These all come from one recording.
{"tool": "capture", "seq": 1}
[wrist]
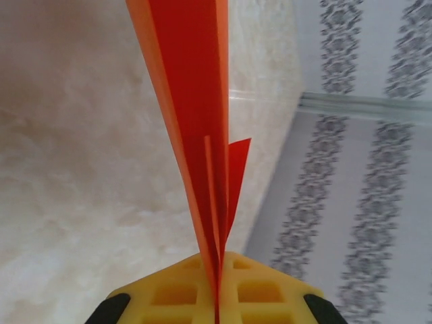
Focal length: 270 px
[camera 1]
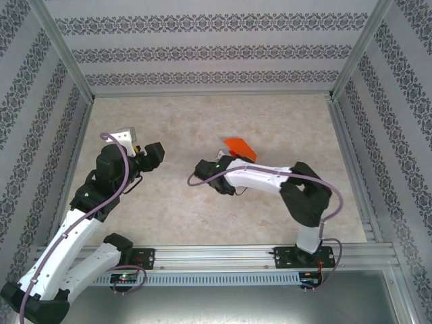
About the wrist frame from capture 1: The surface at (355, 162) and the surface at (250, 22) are 0.410 metres apart.
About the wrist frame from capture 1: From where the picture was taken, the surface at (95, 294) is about 0.209 metres away.
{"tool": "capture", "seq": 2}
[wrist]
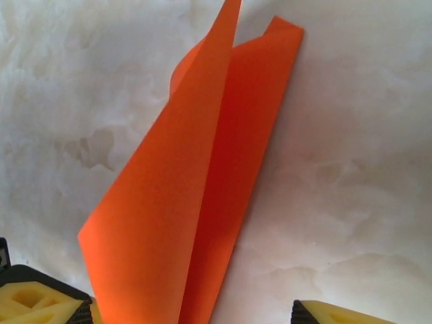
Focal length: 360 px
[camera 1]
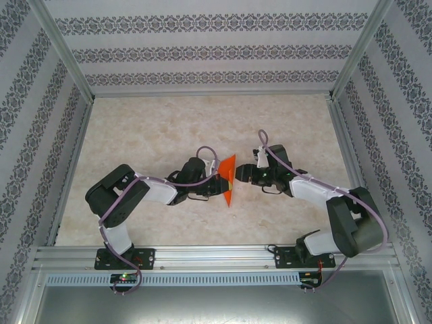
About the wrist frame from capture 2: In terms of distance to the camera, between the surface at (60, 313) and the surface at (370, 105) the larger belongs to the surface at (370, 105).
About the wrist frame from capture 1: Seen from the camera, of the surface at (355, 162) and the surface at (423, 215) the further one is the surface at (355, 162).
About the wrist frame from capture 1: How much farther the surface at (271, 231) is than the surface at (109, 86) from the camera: 0.394 metres.
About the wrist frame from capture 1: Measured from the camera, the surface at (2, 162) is 0.137 metres away.
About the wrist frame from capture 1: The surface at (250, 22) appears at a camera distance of 0.338 metres.
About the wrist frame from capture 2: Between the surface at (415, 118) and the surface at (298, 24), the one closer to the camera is the surface at (415, 118).
